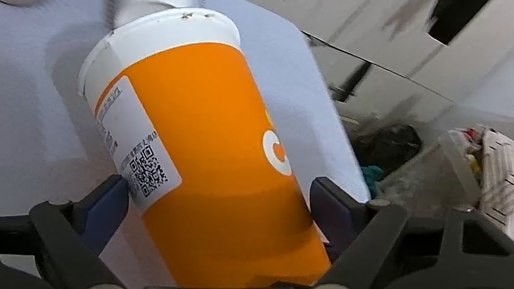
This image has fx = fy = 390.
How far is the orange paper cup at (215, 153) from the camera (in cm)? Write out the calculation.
True size ~ 5.9 cm
Edges: (130, 188), (274, 131)
Apparent size = sqrt((274 - 130)**2 + (188 - 131)**2) = 155 px
Depth = focal length * true size / apparent size = 390 * 5.9 / 155 = 14.8 cm
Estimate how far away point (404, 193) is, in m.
0.97
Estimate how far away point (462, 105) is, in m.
1.20
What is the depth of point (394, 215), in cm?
8.9
